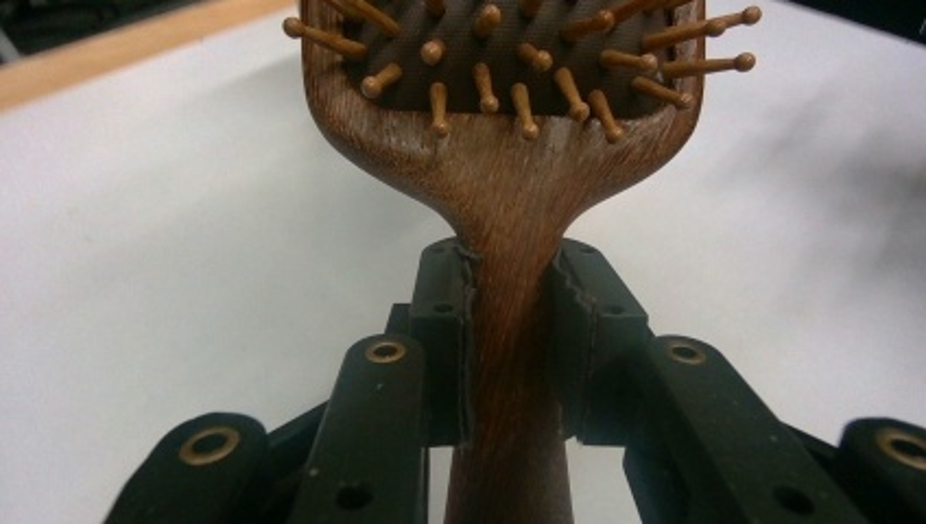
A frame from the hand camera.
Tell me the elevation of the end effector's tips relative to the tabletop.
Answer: 83 mm
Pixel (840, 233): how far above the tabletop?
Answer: 0 mm
